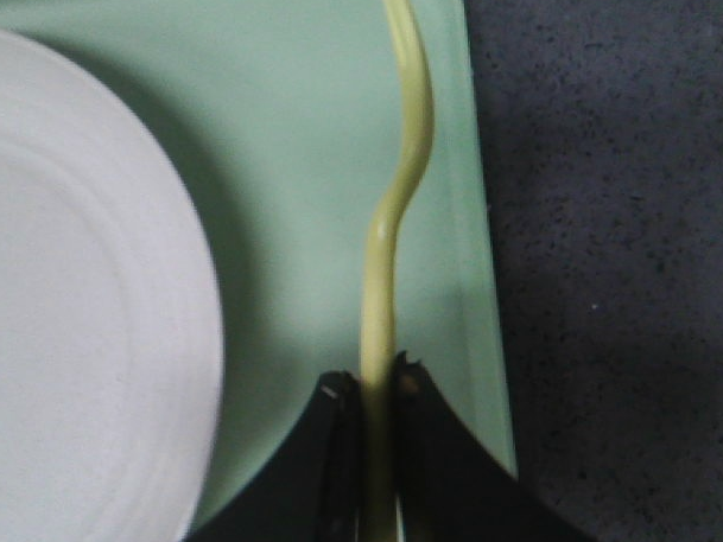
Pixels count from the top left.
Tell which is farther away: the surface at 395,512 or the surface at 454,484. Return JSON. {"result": "surface at 395,512"}
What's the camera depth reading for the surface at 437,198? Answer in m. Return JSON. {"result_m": 0.187}
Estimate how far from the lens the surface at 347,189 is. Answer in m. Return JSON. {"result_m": 0.189}
